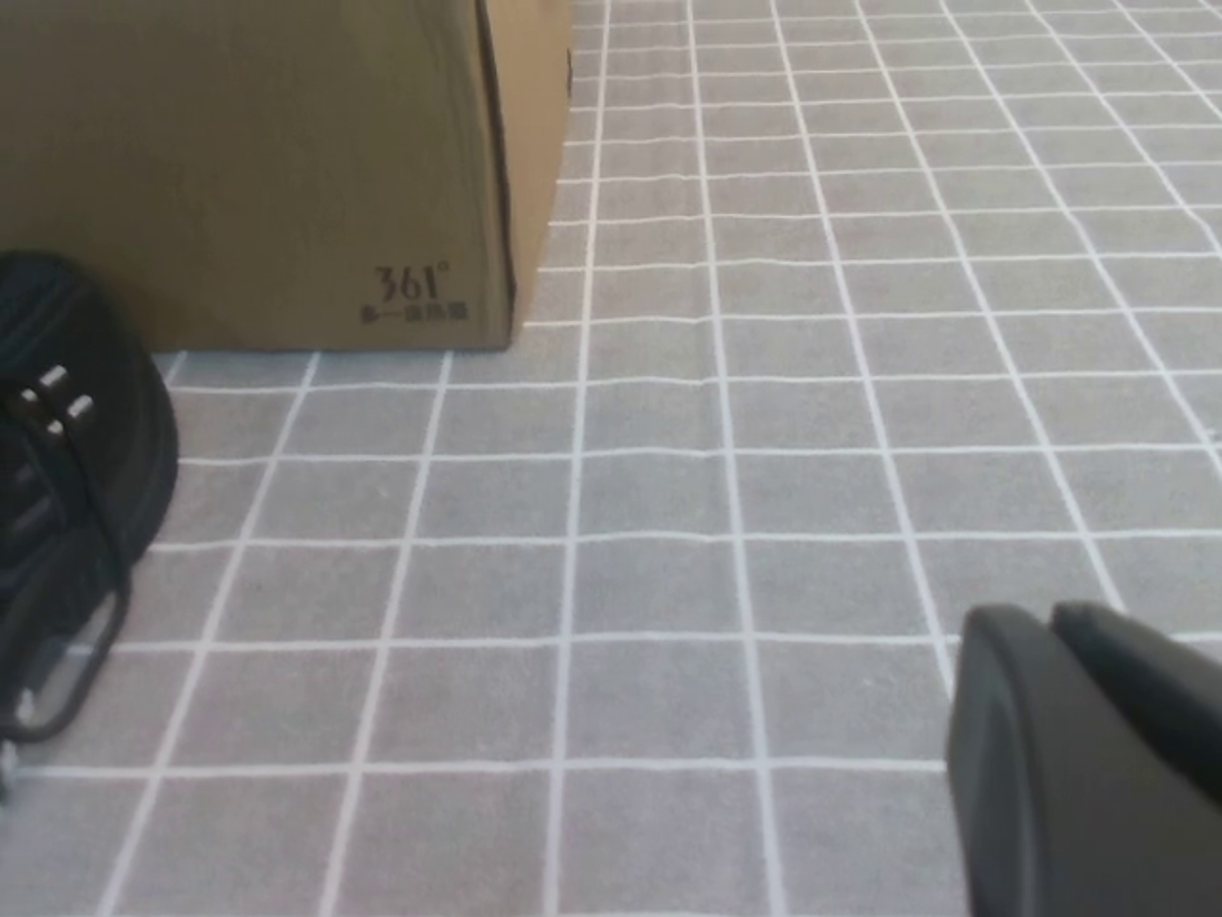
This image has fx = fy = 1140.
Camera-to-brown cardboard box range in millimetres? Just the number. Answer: 365
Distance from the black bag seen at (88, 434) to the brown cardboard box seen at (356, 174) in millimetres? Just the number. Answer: 114
